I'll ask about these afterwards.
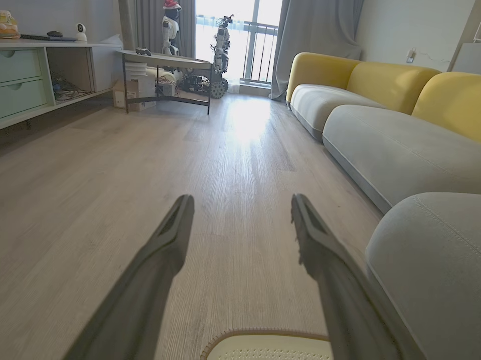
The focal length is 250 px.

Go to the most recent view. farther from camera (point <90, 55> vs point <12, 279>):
point <90, 55>
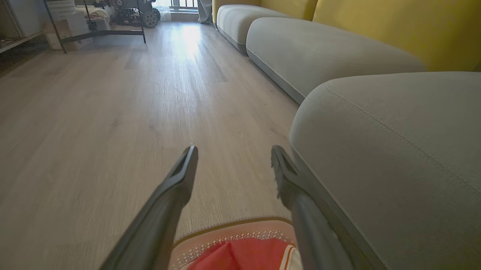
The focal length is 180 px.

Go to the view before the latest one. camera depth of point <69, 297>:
24.4 inches
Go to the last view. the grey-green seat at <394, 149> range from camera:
13.3 inches
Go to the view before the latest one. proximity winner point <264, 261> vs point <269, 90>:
point <264, 261>
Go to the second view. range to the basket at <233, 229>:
14.7 inches
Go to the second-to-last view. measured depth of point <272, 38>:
145.0 inches
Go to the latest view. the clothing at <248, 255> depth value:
13.9 inches
